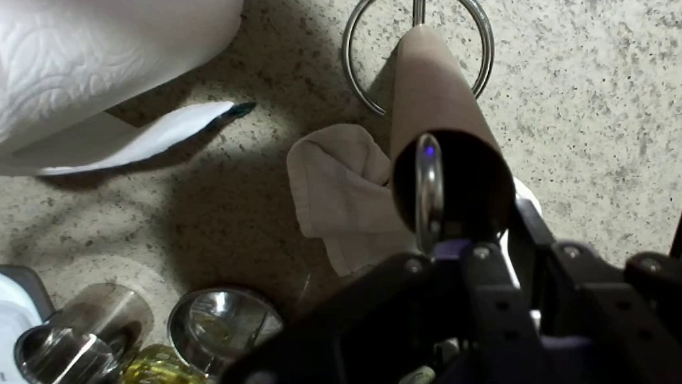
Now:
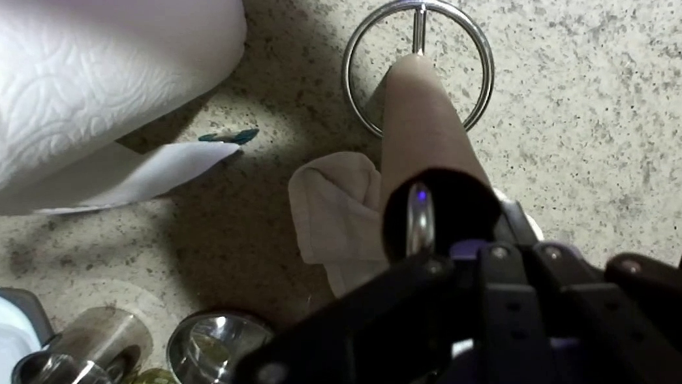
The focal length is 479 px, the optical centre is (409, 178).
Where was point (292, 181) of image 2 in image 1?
[290, 155]
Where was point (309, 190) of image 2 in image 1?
[307, 163]
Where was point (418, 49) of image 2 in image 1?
[419, 23]
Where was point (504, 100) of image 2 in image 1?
[501, 72]
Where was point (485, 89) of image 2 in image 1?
[486, 60]
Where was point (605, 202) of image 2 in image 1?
[601, 174]
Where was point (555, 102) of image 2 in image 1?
[552, 73]
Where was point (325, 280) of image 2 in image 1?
[325, 254]
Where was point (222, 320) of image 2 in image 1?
[222, 297]
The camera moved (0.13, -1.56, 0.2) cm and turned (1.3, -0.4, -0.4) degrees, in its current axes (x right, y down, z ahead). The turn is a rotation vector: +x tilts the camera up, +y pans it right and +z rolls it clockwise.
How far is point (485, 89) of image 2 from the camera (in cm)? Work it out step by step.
Match in image 1: (486, 60)
Lens distortion: small
Corrected for the turn = (486, 60) rotated by (-1.3, 0.4, 0.4) degrees = (490, 72)
Disparity in y = 72 - 89 = -17 px
Pixels from centre = 72 - 178 = -106 px
Depth = (focal length × move down - pixels from centre × move ahead) / disparity = (479 × (-1.56) - (-106) × 0.2) / (-17) = (-747.24 - (-21.2)) / (-17) = -726.04 / (-17) = 42.7 cm
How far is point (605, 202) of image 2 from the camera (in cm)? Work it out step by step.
Match in image 1: (601, 174)
Lens distortion: small
Corrected for the turn = (601, 174) rotated by (-1.3, 0.4, 0.4) degrees = (605, 186)
Disparity in y = 186 - 202 = -16 px
Pixels from centre = 186 - 178 = 8 px
Depth = (focal length × move down - pixels from centre × move ahead) / disparity = (479 × (-1.56) - 8 × 0.2) / (-16) = (-747.24 - 1.6) / (-16) = -748.84 / (-16) = 46.8 cm
